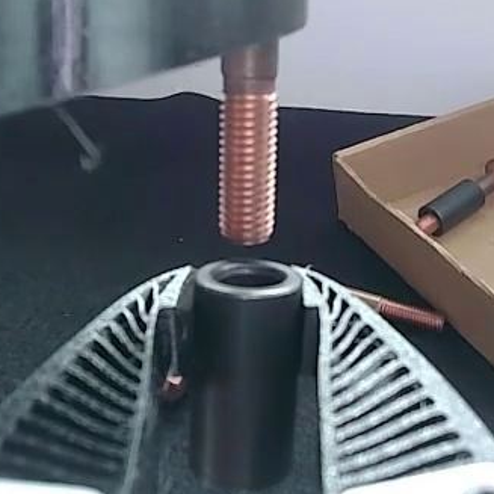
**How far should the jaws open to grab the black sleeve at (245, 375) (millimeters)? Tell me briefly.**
About 19 mm.

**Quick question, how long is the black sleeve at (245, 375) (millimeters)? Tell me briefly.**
Around 40 mm, longest side.

